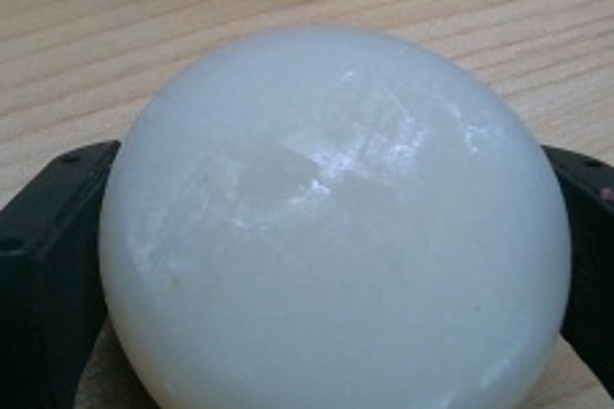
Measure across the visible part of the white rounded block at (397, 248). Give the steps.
Physical size ≈ 6.0 cm
Opposite edges: (103, 248), (566, 248)
Size in pixels = 566 - 103 = 463 px
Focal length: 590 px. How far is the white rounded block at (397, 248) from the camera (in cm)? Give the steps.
Depth = focal length · physical size / size in pixels = 590 · 6.0 / 463 = 7.6 cm
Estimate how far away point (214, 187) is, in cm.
7.5
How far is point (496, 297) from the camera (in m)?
0.070
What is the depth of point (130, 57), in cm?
13.2
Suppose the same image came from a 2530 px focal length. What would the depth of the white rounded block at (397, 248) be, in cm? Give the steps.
Depth = focal length · physical size / size in pixels = 2530 · 6.0 / 463 = 32.8 cm
